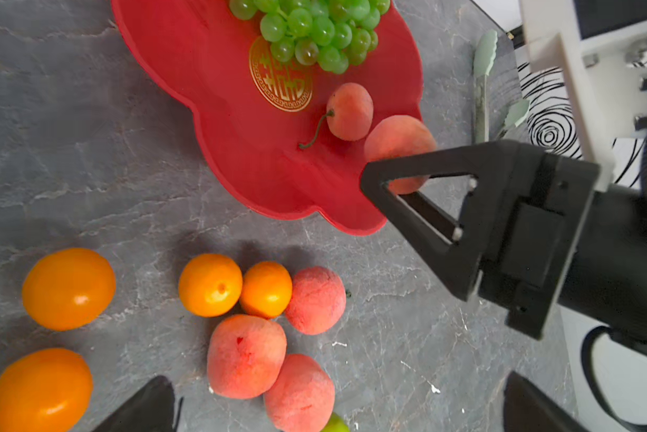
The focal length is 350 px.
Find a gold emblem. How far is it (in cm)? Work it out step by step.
Pixel: (281, 81)
Endpoints: (249, 59), (311, 100)
Size in the image = sqrt((311 - 249)^2 + (100 - 59)^2) = 74 px
True size ≈ 5.7 cm
Distance from the camera = focal length * true size / size in the image = 350 * 5.7 / 74 = 27.0 cm
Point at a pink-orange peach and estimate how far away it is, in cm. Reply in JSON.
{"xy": [397, 135], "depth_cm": 19.6}
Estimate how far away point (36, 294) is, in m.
0.142
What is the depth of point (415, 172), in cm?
17.3
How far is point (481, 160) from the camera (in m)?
0.148
